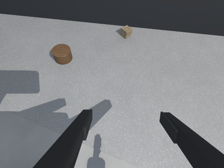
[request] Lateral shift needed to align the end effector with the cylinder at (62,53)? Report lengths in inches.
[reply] left 4.0 in
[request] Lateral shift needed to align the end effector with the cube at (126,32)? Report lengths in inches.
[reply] right 0.6 in
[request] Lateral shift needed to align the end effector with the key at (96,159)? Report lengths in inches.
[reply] left 1.3 in
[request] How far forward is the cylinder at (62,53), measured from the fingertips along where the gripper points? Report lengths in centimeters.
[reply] approximately 12.9 cm
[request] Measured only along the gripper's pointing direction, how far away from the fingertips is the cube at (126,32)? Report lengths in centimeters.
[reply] approximately 19.0 cm
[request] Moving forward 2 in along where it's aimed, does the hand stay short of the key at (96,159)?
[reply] no
